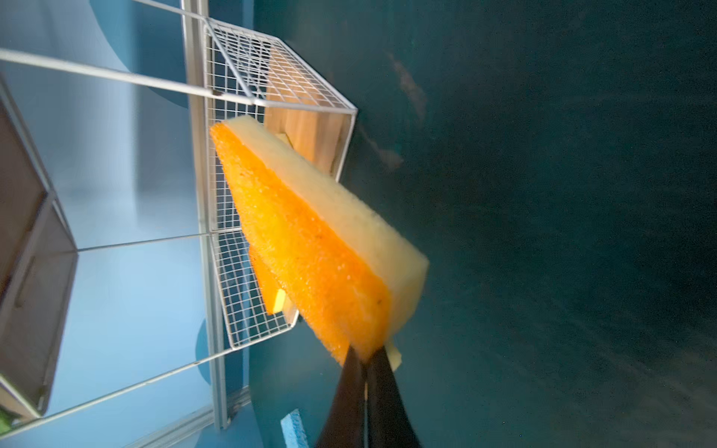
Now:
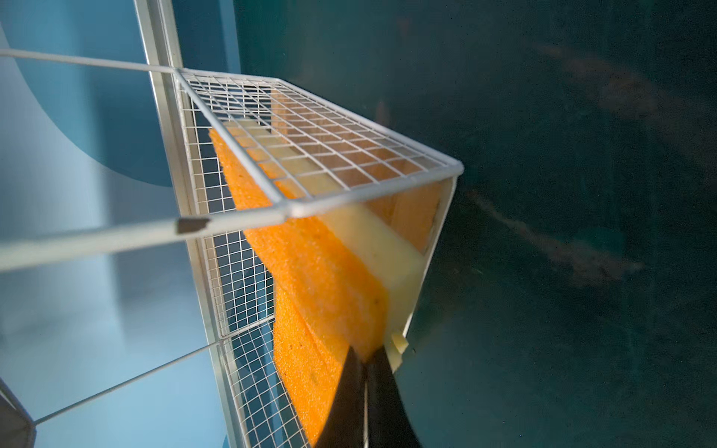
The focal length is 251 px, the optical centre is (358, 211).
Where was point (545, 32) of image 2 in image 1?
[388, 47]
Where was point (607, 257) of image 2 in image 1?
[395, 157]
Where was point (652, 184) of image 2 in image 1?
[407, 123]
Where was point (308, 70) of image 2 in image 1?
[296, 36]
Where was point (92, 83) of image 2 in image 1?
[136, 13]
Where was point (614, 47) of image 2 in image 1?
[404, 60]
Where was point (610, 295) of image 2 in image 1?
[395, 174]
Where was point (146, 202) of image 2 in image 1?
[165, 115]
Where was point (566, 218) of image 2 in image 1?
[386, 139]
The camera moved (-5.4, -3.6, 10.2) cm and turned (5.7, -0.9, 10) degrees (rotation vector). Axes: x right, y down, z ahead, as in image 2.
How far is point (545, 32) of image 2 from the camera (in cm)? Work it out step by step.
Match in image 1: (388, 47)
Lens distortion: small, but non-square pixels can throw off triangulation
Estimated depth ≈ 8.1 cm
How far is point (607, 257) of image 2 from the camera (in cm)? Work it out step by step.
Match in image 1: (395, 157)
Lens distortion: small
Corrected for the turn = (395, 157) rotated by (-5.7, 0.9, -10) degrees = (391, 177)
Disparity in x = 391 − 607 = -216 px
Pixels from centre = 391 − 358 = 33 px
Depth = (focal length × move right − pixels from centre × move ahead) ÷ disparity = (251 × (-5.4) − 33 × 10.2) ÷ (-216) = (-1355.4 − 336.6) ÷ (-216) = -1692 ÷ (-216) = 7.8 cm
